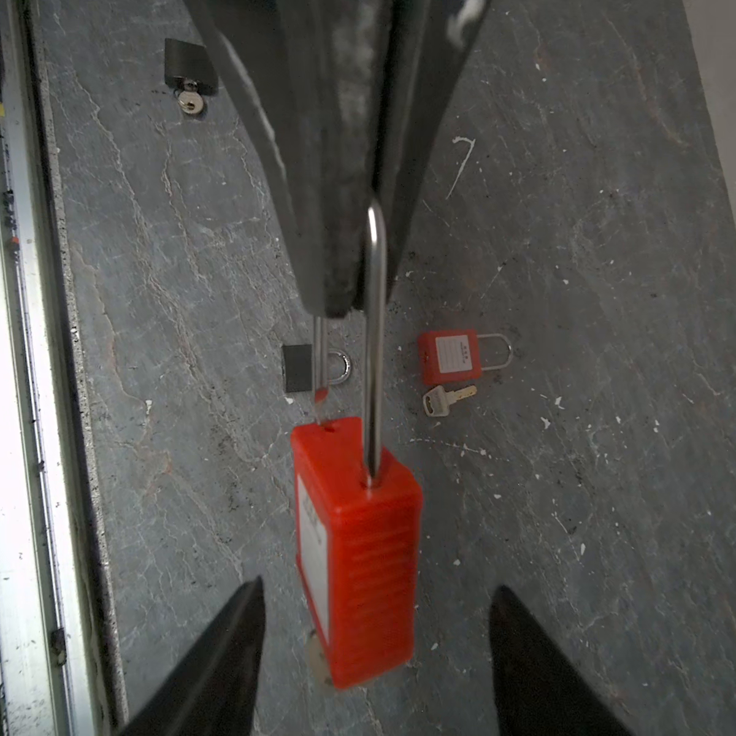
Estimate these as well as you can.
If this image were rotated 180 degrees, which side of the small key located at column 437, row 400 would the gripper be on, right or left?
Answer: right
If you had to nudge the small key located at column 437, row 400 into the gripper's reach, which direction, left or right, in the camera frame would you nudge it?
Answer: left
